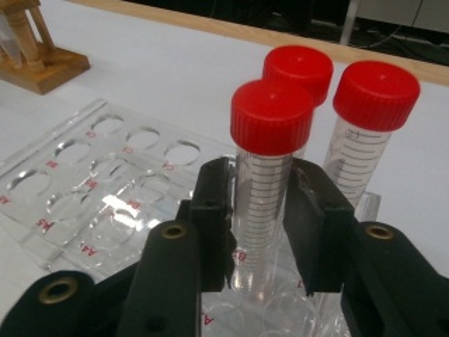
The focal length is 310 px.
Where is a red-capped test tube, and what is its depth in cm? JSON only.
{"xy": [272, 103], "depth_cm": 6.2}
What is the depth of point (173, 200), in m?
0.126
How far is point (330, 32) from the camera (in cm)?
192.2
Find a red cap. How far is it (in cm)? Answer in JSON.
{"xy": [378, 90], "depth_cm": 7.8}
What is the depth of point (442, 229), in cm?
19.5
